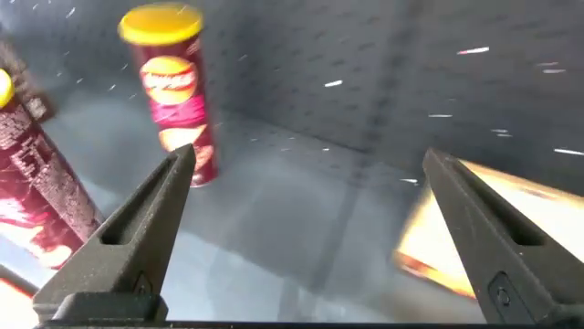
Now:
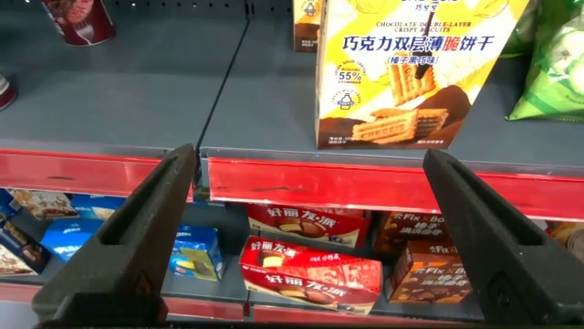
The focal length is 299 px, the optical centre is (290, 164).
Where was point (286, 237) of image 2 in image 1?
out of view
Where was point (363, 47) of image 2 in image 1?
out of view
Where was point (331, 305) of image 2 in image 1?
out of view
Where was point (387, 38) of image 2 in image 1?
out of view
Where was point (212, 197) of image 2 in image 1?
out of view
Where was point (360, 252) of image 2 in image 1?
out of view
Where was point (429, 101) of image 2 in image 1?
out of view
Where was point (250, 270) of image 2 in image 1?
out of view
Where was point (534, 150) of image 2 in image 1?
out of view
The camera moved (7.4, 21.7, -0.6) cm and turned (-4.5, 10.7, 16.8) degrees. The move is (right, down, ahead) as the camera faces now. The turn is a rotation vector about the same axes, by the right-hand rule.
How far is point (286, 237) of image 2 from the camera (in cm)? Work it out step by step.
Match in image 1: out of view, so can't triangulate
Depth ≈ 65.7 cm
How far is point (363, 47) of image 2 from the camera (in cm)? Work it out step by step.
Match in image 1: out of view, so can't triangulate
Depth ≈ 18.8 cm
